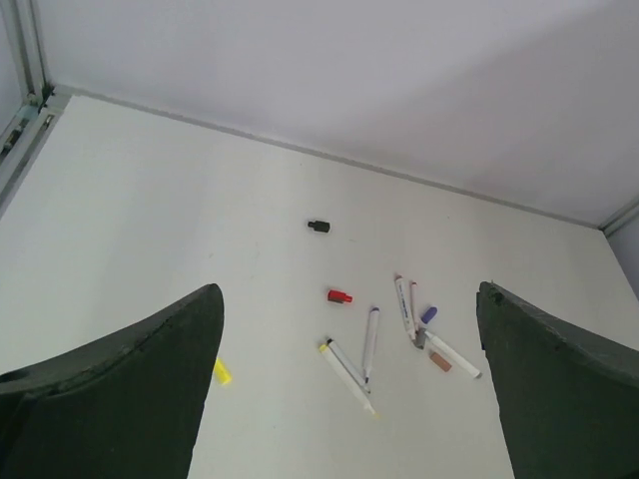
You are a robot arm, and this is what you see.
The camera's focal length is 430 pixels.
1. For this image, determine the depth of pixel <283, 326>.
I'd estimate 56.1 cm.
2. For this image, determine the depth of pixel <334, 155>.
I'd estimate 80.4 cm.
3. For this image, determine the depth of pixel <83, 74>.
I'd estimate 68.4 cm.
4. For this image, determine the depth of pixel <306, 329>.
I'd estimate 56.8 cm.
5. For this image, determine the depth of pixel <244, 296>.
I'd estimate 56.8 cm.
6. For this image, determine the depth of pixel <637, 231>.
I'd estimate 92.5 cm.
